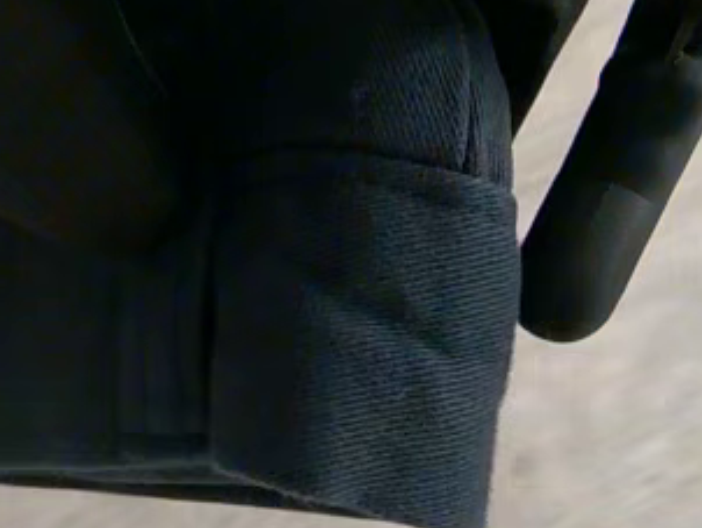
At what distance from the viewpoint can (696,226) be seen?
0.657 m

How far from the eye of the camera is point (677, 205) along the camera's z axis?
65.5cm

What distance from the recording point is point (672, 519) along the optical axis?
63.0cm

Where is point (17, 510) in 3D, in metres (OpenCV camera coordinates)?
(-0.194, 0.143, 0.513)

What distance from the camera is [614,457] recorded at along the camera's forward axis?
0.622 m

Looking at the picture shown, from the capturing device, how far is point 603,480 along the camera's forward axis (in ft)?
2.029

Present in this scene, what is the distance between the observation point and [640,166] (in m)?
0.123

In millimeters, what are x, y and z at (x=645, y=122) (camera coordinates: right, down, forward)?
(38, -18, 122)

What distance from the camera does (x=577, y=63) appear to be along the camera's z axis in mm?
662

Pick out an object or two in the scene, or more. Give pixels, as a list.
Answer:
- garment (17, 229)

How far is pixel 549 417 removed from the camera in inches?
24.11
